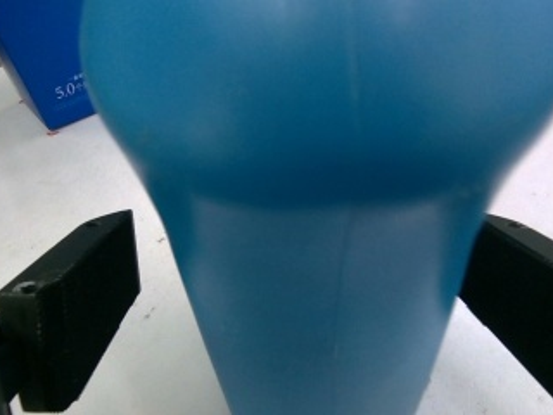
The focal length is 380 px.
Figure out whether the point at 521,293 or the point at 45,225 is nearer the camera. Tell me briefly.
The point at 521,293.
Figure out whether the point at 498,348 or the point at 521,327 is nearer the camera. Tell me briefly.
The point at 521,327.
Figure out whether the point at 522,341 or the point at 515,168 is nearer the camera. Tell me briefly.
The point at 522,341.
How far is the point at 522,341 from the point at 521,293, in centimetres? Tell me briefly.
Straight line: 1.0 centimetres.
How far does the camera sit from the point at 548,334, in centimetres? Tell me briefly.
Estimated at 7.5 centimetres.
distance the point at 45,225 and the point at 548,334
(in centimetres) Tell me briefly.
I'd say 27.0 centimetres.
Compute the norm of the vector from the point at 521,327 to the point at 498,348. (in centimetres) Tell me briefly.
My estimate is 10.8 centimetres.
